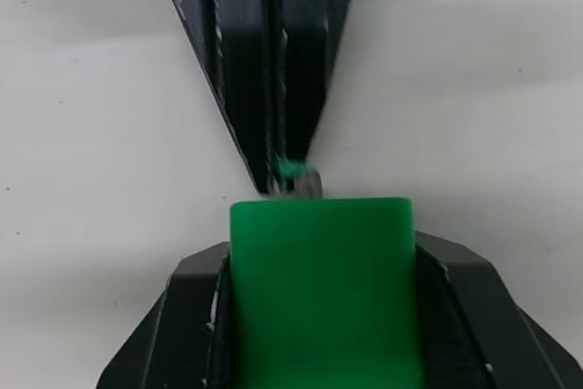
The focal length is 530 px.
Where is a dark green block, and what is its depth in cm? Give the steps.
Pixel: (326, 294)
Opposite edges: (237, 300), (414, 290)
Span in the image = √((414 - 237)² + (300 - 290)²) = 177 px
Real span ≈ 2.7 cm
Distance from the camera = focal length · real span / span in the image = 530 · 2.7 / 177 = 8.1 cm
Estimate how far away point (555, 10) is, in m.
0.117
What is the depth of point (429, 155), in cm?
11.1
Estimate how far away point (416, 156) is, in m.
0.111
